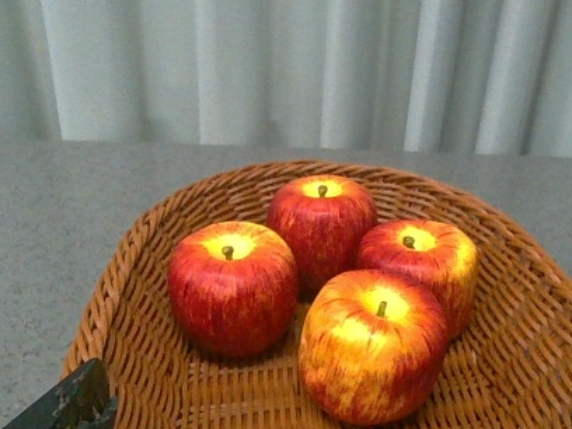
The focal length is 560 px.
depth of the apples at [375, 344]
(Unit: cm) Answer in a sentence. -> Seen from the camera, the apples at [375, 344] lies at a depth of 23.9 cm.
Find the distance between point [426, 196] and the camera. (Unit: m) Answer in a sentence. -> The distance from the camera to point [426, 196] is 0.395 m.
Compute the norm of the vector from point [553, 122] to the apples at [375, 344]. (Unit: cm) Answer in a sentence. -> The apples at [375, 344] lies at a distance from point [553, 122] of about 53.8 cm.
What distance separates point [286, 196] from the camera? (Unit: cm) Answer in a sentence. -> Along the camera's viewing axis, point [286, 196] is 34.7 cm out.
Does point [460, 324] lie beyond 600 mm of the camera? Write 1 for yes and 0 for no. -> 0
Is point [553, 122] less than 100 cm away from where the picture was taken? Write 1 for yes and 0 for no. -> 1
